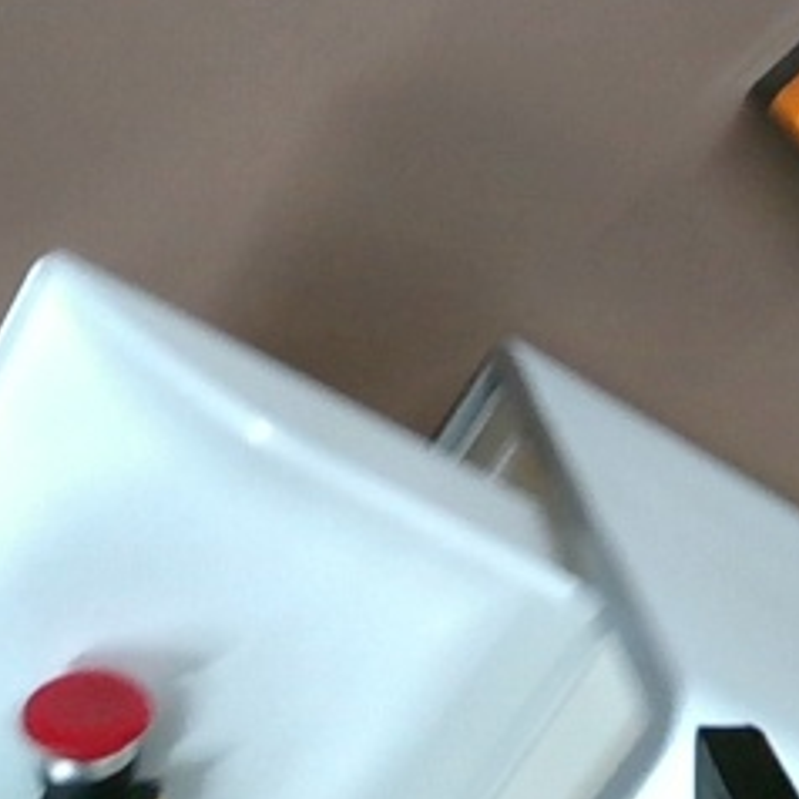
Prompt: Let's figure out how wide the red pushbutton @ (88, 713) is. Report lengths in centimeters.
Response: My estimate is 3.7 cm.

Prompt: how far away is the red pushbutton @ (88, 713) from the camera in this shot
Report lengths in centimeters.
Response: Its depth is about 38.5 cm.

